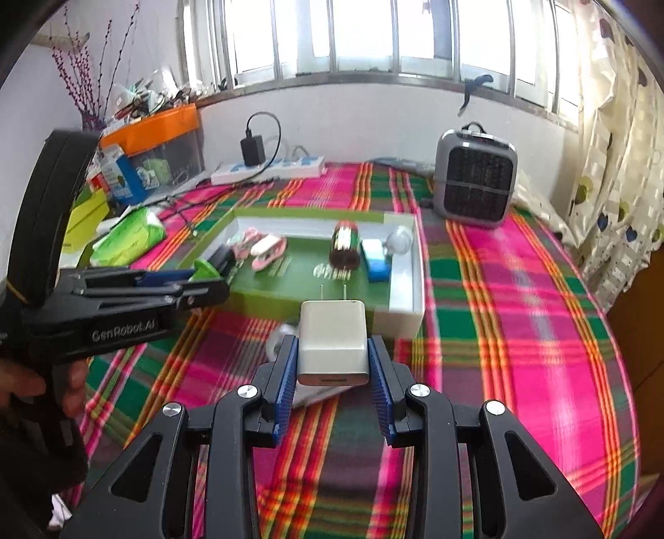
Q: How far from the camera would you say the box located at <407, 299> is?
A: I'd say 23.2 cm.
Q: I want to know how far pixel <398, 149> is from the white plug charger located at <332, 324>.
A: Approximately 53.8 cm.
Q: Depth reading at pixel <135, 241>?
A: Depth: 31.2 cm.
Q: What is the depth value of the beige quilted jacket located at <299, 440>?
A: I can't spot any beige quilted jacket.
